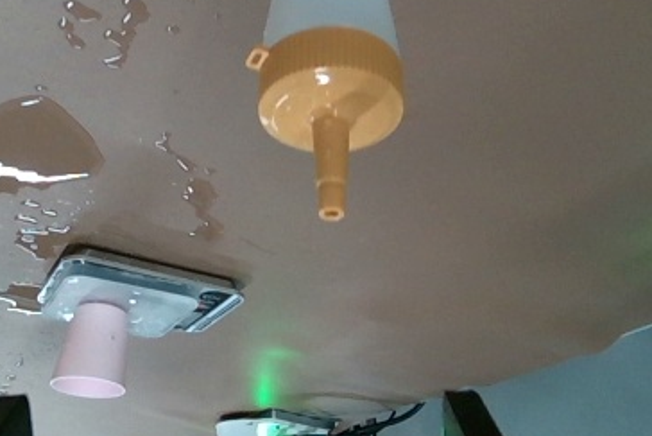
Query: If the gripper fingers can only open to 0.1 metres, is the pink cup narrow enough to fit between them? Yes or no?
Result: yes
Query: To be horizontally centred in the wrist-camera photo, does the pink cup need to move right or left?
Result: right
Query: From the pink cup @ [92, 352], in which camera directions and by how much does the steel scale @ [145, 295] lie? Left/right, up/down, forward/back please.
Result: 0.048 metres right, 0.051 metres up, 0.032 metres forward
